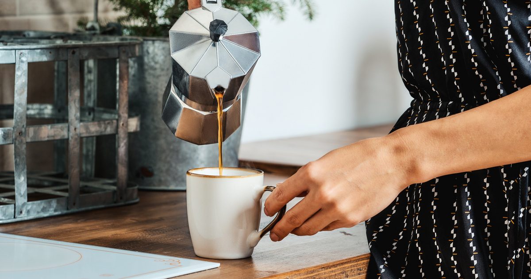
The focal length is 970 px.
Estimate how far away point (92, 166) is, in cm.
156.7
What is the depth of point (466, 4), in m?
1.11
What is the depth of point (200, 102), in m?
1.18
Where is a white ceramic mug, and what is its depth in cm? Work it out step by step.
Position in the image: (225, 211)
Edge pixels: (225, 167), (226, 258)
Size in pixels = sqrt((226 - 225)^2 + (258 - 167)^2) = 91 px
True size ≈ 10.0 cm
Distance = focal length * true size / size in pixels = 970 * 10.0 / 91 = 106.6 cm
